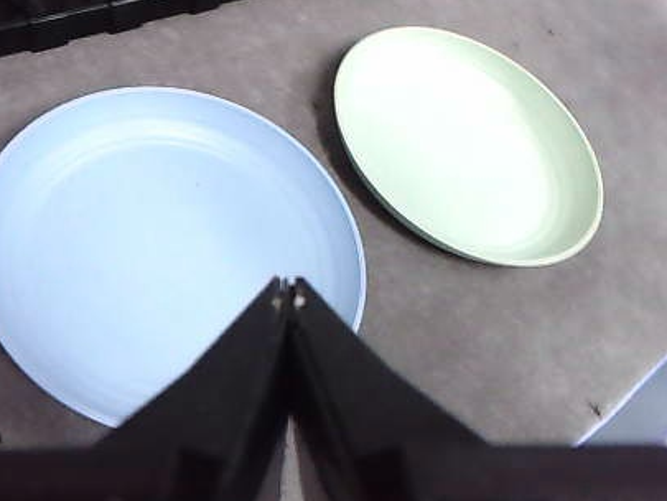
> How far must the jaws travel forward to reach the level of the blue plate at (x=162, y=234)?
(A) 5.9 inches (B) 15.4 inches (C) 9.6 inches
C
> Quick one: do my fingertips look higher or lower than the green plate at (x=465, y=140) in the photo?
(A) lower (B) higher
A
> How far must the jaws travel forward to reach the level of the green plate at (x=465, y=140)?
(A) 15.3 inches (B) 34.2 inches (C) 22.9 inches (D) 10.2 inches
A
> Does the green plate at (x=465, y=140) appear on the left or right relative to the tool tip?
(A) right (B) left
A
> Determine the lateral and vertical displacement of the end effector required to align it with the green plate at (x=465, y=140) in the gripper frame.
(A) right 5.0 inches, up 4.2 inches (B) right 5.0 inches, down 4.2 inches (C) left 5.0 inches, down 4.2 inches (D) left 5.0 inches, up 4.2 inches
B
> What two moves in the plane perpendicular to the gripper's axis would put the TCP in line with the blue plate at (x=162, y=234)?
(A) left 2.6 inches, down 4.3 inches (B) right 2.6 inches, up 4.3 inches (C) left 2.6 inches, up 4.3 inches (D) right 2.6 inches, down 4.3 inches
A
